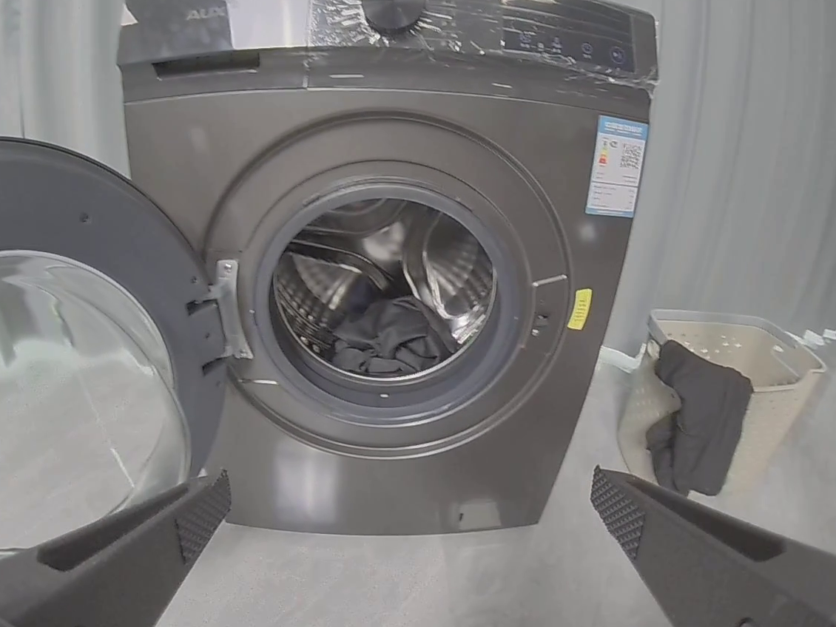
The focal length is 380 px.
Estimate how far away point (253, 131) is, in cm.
36.5
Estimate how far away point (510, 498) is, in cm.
60.0
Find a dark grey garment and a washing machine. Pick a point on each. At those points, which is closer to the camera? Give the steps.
Dark grey garment: at (396, 339), depth ≈ 60.2 cm
Washing machine: at (341, 291), depth ≈ 76.8 cm
Depths: 60.2 < 76.8
Closer: dark grey garment
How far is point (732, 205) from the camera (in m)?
1.058
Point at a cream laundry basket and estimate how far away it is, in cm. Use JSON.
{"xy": [746, 342], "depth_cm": 76.0}
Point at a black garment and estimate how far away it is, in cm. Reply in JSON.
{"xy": [692, 445], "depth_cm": 54.6}
